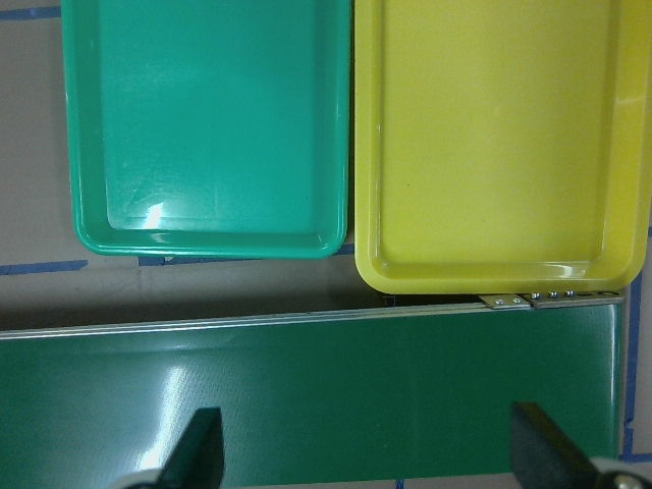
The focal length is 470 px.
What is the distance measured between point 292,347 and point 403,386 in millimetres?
102

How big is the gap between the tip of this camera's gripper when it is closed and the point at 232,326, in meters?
0.262

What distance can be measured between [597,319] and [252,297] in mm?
313

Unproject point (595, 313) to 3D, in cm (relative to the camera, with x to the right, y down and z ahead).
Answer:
(22.2, 6.1, 39.5)

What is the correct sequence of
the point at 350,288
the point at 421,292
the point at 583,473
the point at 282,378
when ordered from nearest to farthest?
the point at 583,473, the point at 282,378, the point at 421,292, the point at 350,288

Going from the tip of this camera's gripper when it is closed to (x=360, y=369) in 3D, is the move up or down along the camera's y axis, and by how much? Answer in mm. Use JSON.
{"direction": "down", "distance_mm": 50}

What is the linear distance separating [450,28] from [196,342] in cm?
36.2

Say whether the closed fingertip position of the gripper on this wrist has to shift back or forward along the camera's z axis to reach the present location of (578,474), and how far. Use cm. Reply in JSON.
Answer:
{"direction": "back", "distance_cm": 5.0}

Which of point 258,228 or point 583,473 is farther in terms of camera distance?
point 258,228

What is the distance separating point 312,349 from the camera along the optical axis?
0.404 meters

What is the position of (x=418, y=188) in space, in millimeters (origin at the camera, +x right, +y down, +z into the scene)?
(82, -50, 451)

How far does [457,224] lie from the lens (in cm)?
45.5

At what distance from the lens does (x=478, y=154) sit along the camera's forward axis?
0.446m

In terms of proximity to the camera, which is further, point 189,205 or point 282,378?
point 189,205

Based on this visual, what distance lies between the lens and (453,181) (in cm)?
45.0

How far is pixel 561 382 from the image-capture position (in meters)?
0.404

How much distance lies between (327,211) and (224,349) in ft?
0.512

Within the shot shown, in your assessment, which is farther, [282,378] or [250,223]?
[250,223]

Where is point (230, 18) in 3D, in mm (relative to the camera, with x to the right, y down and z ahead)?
(-93, -204, 431)

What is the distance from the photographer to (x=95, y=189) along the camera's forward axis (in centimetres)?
44.6

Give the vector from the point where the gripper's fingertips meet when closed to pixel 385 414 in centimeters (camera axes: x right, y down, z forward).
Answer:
(3.6, 9.1, 25.2)

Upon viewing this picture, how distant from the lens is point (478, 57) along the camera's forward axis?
1.421ft

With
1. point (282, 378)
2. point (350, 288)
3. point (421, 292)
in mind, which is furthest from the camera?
point (350, 288)

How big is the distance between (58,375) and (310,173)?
11.32 inches

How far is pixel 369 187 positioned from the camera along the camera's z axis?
16.73 inches

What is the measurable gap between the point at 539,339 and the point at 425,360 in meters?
0.098

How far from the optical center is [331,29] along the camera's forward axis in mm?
428
